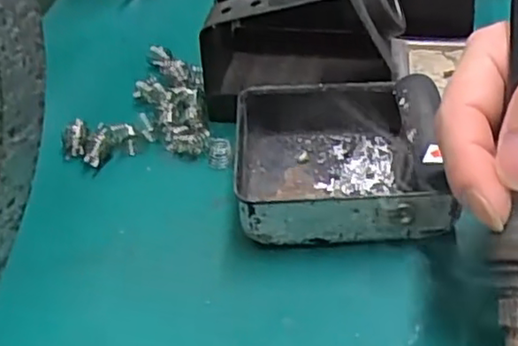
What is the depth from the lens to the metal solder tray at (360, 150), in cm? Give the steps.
Edge pixels: (234, 166), (443, 166)
Physical size across the line of sight ≈ 9.2 cm
Apparent size = 443 − 234 = 209 px
Focal length ≈ 670 px
Distance = focal length × physical size / apparent size = 670 × 9.2 / 209 = 29.5 cm
